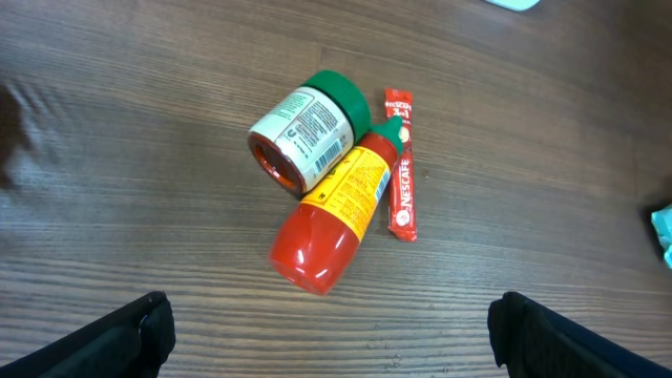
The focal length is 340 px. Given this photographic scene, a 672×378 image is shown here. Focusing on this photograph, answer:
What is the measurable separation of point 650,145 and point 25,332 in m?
0.75

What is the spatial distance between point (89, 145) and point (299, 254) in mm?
180

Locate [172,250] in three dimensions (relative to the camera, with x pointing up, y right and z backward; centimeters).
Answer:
(-4.7, -12.7, -26.3)

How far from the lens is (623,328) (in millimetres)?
422

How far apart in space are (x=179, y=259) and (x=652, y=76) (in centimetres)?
71.8

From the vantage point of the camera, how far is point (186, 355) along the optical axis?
10.04 inches

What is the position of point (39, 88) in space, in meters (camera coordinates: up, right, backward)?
(0.075, -0.220, -0.249)

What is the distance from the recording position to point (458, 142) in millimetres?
378

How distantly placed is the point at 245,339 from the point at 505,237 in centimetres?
29.1

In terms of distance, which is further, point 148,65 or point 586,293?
point 586,293

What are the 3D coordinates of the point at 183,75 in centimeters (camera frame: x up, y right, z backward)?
(9.7, -13.0, -28.7)

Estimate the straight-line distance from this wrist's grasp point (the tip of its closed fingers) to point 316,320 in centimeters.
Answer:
21.3

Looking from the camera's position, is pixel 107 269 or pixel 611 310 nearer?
pixel 107 269

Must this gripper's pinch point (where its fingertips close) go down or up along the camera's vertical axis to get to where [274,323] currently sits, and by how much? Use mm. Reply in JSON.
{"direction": "down", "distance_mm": 77}

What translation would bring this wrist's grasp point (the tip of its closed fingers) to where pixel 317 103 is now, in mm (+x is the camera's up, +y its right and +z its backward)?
(98, -13, -158)

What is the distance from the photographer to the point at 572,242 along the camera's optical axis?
41.5cm

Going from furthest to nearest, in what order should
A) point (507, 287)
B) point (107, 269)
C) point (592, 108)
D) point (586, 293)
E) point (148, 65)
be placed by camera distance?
point (592, 108) → point (586, 293) → point (507, 287) → point (148, 65) → point (107, 269)

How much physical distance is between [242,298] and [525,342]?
9.18 inches

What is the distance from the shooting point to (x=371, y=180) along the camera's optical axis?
27.6 centimetres

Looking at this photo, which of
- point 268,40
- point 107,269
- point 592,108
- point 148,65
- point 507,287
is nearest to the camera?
point 107,269

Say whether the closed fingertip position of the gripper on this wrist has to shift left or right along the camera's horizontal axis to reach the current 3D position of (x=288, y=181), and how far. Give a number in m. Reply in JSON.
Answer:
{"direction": "left", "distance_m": 0.039}

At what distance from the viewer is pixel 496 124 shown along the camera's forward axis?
402 mm

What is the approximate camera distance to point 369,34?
35.9 cm

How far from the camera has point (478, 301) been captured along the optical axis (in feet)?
1.16

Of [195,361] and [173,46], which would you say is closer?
[195,361]

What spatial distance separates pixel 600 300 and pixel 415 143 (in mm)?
312

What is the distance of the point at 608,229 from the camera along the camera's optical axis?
442 mm
